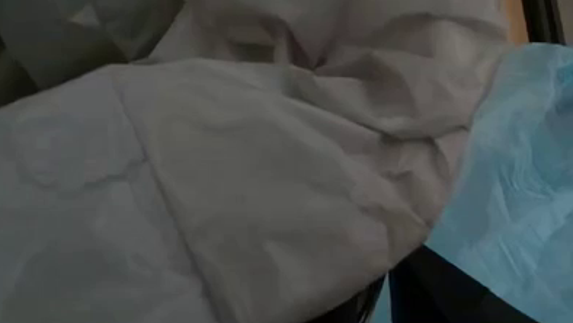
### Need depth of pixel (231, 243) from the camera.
2.8 in

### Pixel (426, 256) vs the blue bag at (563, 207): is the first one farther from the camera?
No

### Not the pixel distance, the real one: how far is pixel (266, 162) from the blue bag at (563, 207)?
7.7 in

